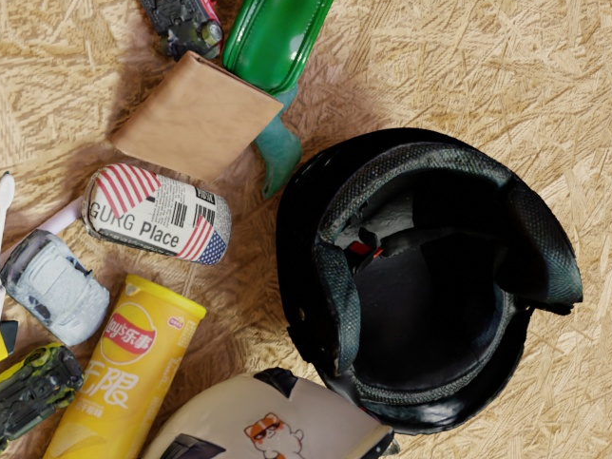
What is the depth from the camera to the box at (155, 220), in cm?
72.1
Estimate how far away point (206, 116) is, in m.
0.71
